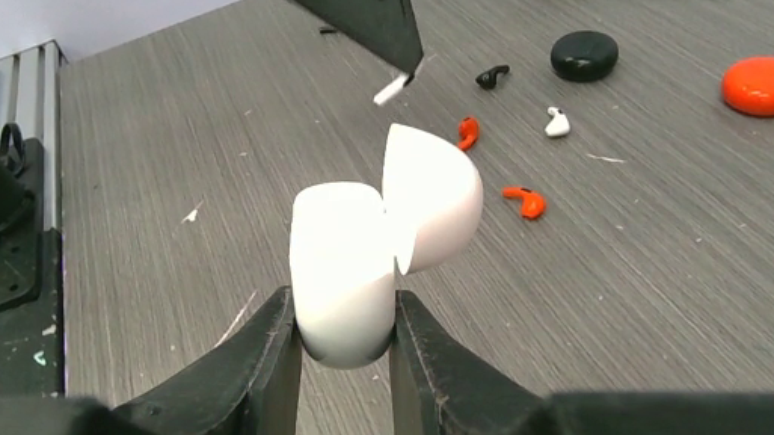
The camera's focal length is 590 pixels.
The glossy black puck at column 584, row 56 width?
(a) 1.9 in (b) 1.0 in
(a) 1.9 in
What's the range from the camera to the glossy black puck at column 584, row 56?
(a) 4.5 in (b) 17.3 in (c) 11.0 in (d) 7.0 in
(b) 17.3 in
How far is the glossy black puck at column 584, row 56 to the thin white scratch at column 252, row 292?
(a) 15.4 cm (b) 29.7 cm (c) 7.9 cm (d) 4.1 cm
(b) 29.7 cm
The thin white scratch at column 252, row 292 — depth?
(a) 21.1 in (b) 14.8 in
(b) 14.8 in
